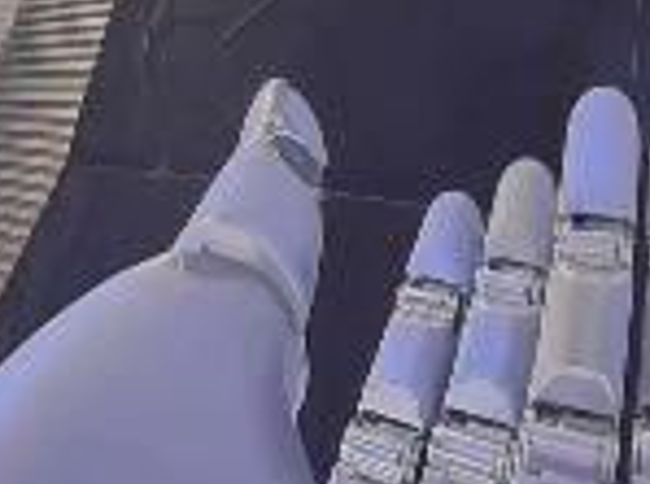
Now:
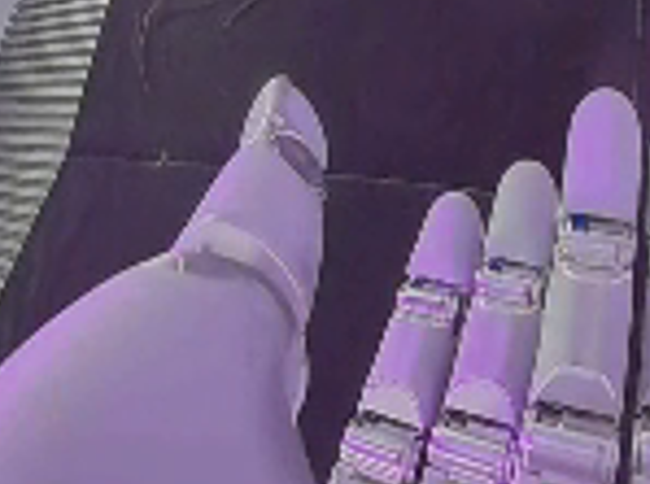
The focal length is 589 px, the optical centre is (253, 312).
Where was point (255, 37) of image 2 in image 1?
[256, 49]
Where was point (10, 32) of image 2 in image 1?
[12, 34]
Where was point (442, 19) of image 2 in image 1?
[442, 39]
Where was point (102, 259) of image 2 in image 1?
[101, 266]
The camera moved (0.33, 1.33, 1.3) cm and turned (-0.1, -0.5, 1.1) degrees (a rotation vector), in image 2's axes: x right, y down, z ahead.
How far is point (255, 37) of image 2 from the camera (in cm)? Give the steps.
Same point in image 1: (256, 49)
Lens distortion: too large to triangulate
Depth by eye ≈ 102.6 cm
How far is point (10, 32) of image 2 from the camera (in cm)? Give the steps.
Same point in image 1: (12, 34)
Lens distortion: too large to triangulate
Depth by eye ≈ 155.7 cm
